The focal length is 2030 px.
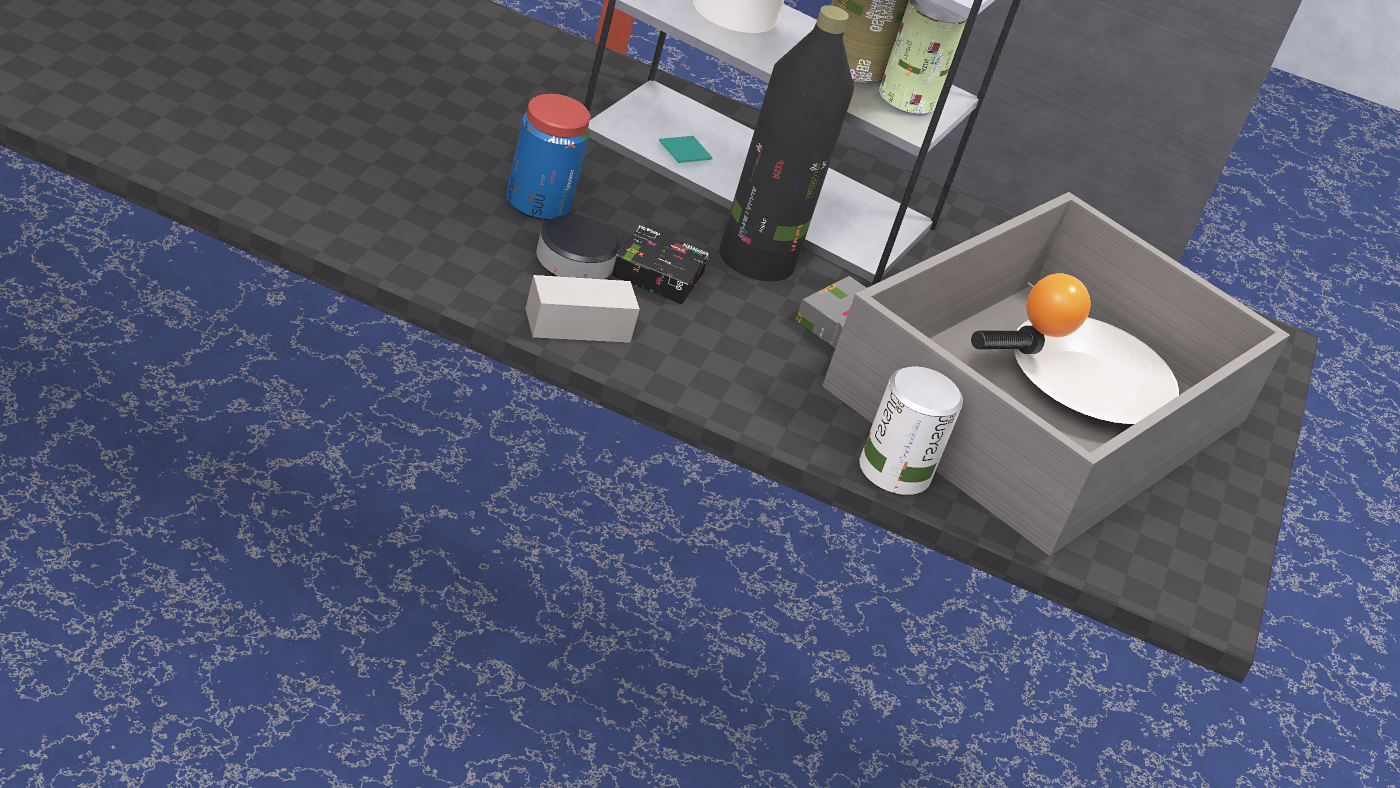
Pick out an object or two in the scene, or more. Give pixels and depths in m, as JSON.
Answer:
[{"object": "tile", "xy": [685, 149], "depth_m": 2.380}, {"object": "block", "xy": [581, 309], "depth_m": 2.037}]

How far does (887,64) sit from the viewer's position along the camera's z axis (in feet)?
7.298

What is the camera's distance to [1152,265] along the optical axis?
224.7 cm

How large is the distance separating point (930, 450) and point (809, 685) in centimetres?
100.4

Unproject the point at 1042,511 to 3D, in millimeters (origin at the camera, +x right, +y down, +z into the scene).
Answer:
(331, 114, 1962)

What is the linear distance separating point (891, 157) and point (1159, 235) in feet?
1.797

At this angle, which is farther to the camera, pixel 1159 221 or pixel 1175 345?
pixel 1159 221

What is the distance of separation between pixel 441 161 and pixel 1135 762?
1.383 m

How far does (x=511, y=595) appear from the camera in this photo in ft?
9.465

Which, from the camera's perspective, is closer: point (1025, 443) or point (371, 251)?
point (1025, 443)

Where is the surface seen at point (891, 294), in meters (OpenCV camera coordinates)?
(0.196, -0.102, 2.069)

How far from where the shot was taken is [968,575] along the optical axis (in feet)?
10.380

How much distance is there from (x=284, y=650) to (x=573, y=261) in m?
0.865

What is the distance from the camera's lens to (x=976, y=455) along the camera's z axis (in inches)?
78.51

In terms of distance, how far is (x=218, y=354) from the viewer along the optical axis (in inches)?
123.70

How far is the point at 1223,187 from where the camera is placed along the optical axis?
4389 mm

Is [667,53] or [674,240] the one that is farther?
[667,53]

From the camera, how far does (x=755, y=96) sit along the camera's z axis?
165.38 inches
